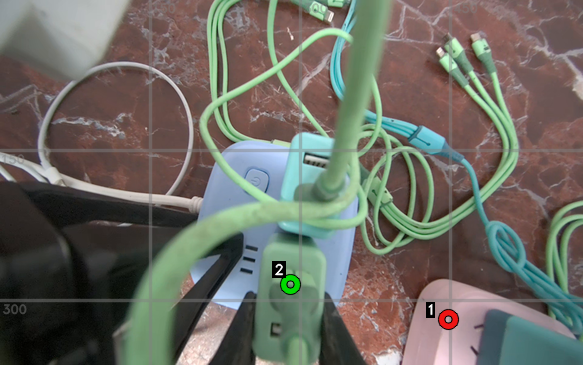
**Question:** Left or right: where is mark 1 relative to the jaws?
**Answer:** Right

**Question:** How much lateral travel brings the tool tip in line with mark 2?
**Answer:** Right: 0.3 cm

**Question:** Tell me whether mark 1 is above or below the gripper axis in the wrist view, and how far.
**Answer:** Down: 4.1 cm

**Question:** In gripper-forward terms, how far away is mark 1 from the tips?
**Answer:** 1.6 cm

